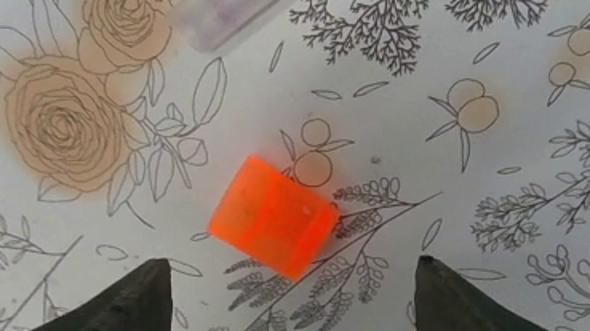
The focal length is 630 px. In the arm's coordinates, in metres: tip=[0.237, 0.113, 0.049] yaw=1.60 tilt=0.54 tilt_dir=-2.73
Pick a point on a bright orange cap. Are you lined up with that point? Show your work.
Bright orange cap: at (274, 215)
Spot straight below the gripper: (316, 230)
Error right in the image ≈ -0.012 m
Error up in the image ≈ 0.003 m
Image right, in the arm's axes = (cos(yaw), sin(yaw)) = (cos(1.60), sin(1.60)) = (-0.029, 1.000)
Image up, in the arm's axes = (-sin(yaw), cos(yaw)) = (-1.000, -0.029)
Move = error right · image right + error up · image up = -0.012 · (-0.029, 1.000) + 0.003 · (-1.000, -0.029) = (-0.003, -0.012) m
Goal = tip + move = (0.237, 0.113) + (-0.003, -0.012) = (0.234, 0.101) m
Distance to move = √((-0.003)² + (-0.012)²) = 0.012 m
Lined up (within 0.02 m)? 0.012 < 0.02, so yes
